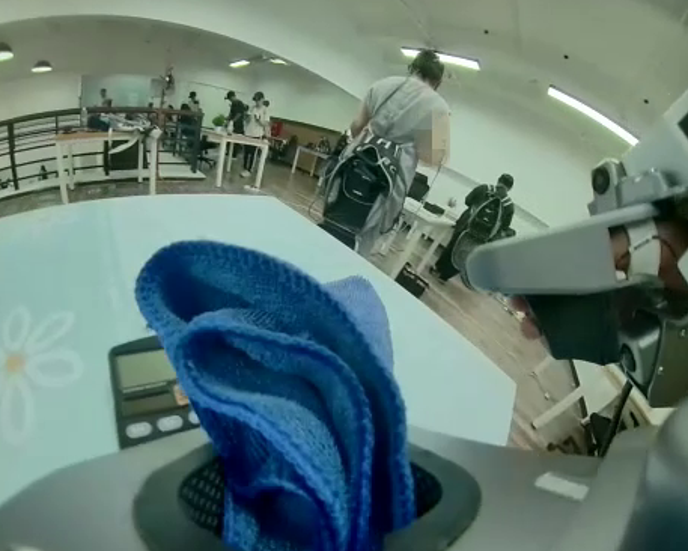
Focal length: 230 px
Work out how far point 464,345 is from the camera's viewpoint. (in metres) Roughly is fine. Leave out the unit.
0.4

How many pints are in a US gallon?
There are 8 pints in a US gallon.

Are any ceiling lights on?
Yes, several ceiling lights are lit.

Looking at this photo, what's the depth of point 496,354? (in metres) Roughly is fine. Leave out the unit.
2.2

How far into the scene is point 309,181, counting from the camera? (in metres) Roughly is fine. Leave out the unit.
5.5

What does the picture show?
A wide-angle view from a gripper shows a folded blue cloth close to the camera over a light table, with people and white-topped tables in a large room behind it.

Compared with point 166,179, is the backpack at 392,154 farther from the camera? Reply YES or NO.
NO.

